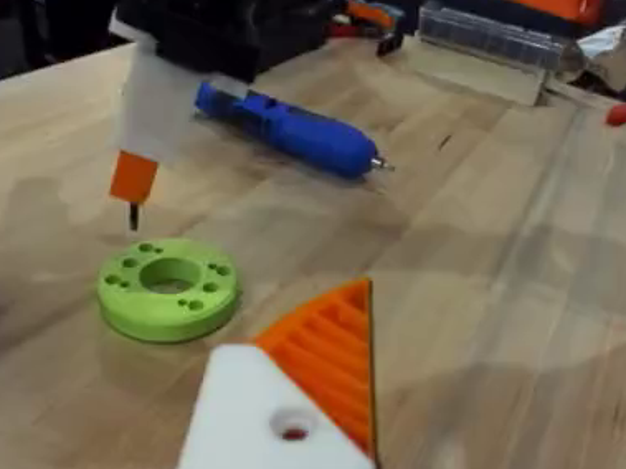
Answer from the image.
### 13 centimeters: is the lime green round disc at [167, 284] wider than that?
No

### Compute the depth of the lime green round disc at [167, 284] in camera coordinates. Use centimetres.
41.4 centimeters

